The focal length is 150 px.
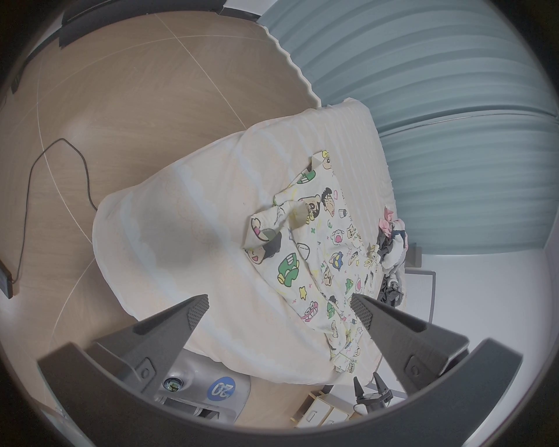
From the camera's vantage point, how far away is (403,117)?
87.7 cm

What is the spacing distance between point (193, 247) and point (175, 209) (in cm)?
4.3

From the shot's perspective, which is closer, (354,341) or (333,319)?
(333,319)

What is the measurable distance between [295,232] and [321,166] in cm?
18.0

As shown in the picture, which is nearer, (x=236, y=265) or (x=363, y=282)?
(x=236, y=265)

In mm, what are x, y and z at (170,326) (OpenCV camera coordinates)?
(-48, 45, 50)

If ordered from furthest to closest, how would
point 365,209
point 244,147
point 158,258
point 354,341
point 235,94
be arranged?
point 235,94 → point 365,209 → point 354,341 → point 244,147 → point 158,258

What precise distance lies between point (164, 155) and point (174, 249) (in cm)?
52.5

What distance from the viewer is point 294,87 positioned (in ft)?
3.25

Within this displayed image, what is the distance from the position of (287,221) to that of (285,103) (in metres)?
1.09

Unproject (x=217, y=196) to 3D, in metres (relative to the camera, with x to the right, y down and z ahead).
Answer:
(-0.070, -0.031, 0.164)

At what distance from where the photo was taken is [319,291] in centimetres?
26.7

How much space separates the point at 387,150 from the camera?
1.15m

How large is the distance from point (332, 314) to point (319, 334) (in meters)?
0.05

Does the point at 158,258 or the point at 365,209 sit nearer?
the point at 158,258

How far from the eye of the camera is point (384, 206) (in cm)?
76.9

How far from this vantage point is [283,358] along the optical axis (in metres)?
0.20

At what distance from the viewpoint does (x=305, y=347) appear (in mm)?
239

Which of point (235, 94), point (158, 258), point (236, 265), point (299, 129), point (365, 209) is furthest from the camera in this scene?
point (235, 94)

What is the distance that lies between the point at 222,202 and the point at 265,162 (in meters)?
0.09

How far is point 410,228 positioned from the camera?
156.6 centimetres

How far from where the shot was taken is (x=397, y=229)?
675mm

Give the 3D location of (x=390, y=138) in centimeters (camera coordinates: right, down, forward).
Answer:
(100.1, -75.9, 105.8)
